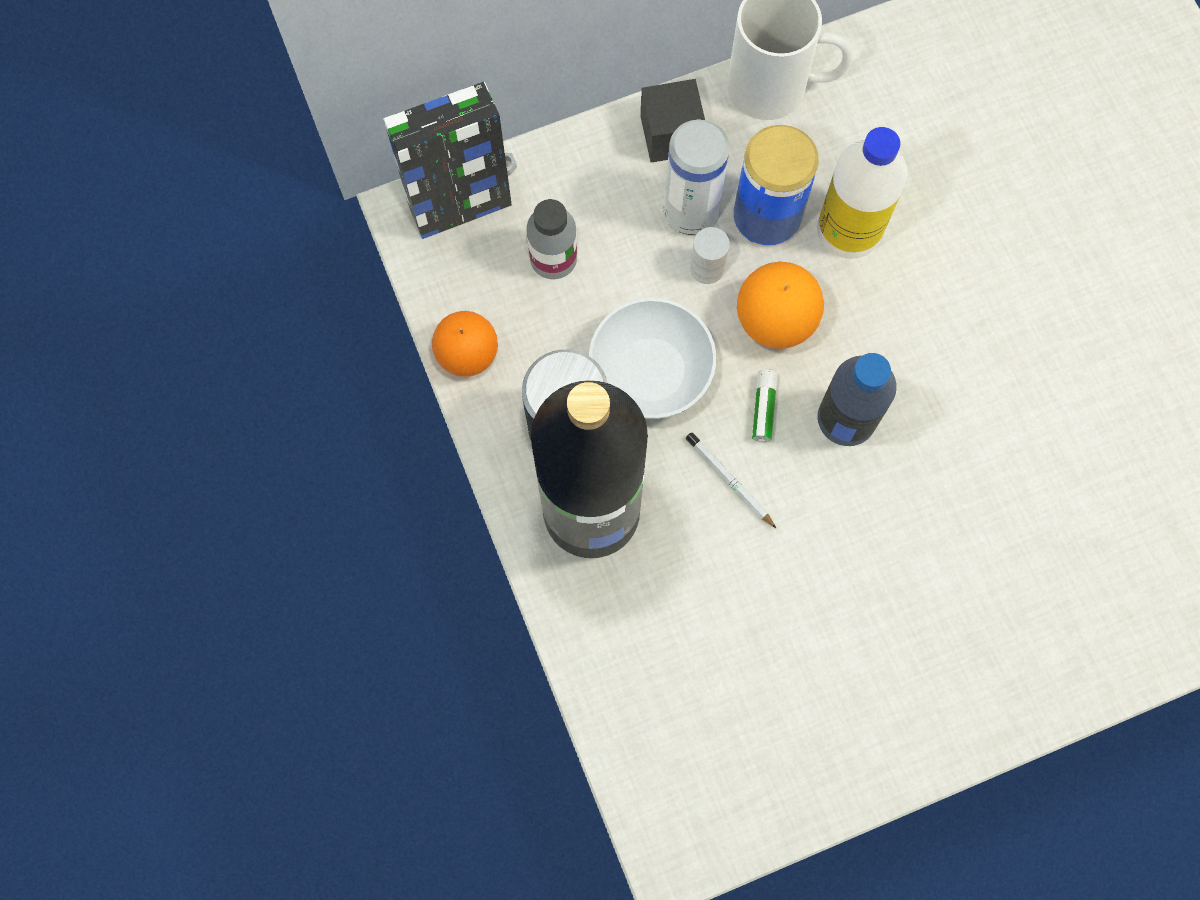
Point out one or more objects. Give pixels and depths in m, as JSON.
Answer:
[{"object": "can", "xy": [695, 176], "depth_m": 1.253}, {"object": "box", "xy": [451, 159], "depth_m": 1.253}]

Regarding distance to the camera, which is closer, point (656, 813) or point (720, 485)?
point (656, 813)

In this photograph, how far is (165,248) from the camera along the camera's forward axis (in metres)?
2.067

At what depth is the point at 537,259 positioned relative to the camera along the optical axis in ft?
4.350

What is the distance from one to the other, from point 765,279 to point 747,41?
221mm

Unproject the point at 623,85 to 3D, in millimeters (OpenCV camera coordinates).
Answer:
(35, -537, 2098)

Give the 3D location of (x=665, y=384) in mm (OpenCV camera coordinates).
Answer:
(61, -61, 1325)

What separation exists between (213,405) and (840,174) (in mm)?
1073

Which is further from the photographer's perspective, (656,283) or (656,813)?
(656,283)

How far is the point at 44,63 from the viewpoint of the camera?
2.154 meters

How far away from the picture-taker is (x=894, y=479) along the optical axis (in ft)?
4.274

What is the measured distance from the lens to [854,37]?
143.4 centimetres

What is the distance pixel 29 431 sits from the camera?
1.988m

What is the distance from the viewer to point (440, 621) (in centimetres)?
191.1

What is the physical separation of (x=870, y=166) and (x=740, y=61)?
0.634 ft

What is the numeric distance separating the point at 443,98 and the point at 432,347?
0.736 feet

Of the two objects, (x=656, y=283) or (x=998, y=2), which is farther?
(x=998, y=2)

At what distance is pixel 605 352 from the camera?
52.06 inches
